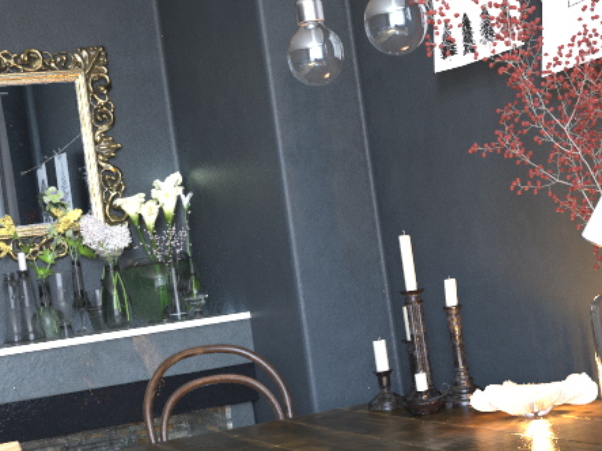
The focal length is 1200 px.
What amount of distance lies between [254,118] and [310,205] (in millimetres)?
355

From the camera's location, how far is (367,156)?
3.75 meters

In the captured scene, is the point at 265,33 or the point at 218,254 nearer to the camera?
the point at 265,33

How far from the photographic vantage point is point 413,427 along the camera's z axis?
2497mm

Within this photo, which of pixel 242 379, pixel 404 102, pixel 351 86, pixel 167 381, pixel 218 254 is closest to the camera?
pixel 242 379

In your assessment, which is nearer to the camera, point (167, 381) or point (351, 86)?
point (351, 86)

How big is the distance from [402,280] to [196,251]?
3.94 ft

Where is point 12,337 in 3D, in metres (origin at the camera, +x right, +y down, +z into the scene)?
(-1.02, 0.40, 4.32)

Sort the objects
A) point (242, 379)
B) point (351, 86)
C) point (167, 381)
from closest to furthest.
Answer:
1. point (242, 379)
2. point (351, 86)
3. point (167, 381)

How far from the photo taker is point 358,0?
3.71 metres

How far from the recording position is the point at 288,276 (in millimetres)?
3690

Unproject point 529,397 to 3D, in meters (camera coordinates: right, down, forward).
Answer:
(0.45, 0.34, 2.36)

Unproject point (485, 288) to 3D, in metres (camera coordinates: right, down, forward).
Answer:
(0.49, 0.17, 3.17)

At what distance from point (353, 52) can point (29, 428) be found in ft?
5.13

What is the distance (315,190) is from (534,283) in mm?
944

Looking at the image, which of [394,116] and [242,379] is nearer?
[242,379]

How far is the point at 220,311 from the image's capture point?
440 centimetres

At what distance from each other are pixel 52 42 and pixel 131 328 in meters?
1.17

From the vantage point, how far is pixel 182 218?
184 inches

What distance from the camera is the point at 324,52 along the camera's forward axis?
2269 mm

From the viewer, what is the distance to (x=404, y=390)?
12.2ft

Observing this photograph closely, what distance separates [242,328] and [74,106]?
1115 millimetres

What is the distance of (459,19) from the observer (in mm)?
2948
